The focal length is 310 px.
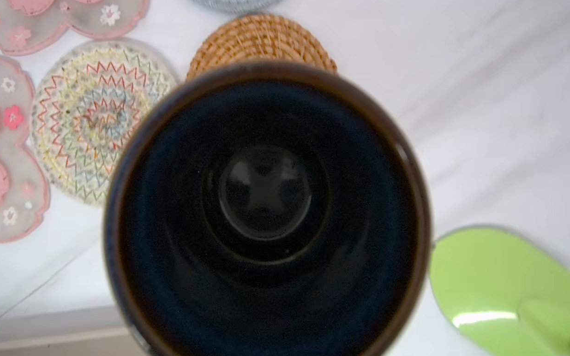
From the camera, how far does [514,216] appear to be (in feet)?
0.771

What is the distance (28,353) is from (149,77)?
0.194 m

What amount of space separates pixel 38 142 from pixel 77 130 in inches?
1.10

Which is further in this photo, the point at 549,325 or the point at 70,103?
the point at 549,325

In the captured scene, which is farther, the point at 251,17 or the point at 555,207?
the point at 555,207

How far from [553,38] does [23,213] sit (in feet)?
1.275

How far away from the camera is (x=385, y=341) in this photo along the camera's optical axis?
0.066m

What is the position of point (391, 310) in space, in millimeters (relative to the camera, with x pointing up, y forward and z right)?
(-26, 69, 22)

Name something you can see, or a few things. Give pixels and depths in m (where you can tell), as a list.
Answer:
- small dark navy cup (263, 218)
- tan woven (263, 38): 0.210 m
- white woven (98, 118): 0.199 m

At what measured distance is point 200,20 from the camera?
210 mm

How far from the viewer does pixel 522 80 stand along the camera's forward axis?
0.234 meters

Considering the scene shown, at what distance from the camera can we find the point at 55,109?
0.196 metres

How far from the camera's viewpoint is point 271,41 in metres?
0.210

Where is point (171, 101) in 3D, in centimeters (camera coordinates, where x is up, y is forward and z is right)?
(1.4, 5.8, -2.2)

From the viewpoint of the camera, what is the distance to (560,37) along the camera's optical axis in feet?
0.777

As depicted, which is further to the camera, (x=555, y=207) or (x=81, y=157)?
(x=555, y=207)

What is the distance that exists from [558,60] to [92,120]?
0.328m

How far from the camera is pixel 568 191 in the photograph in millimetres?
239
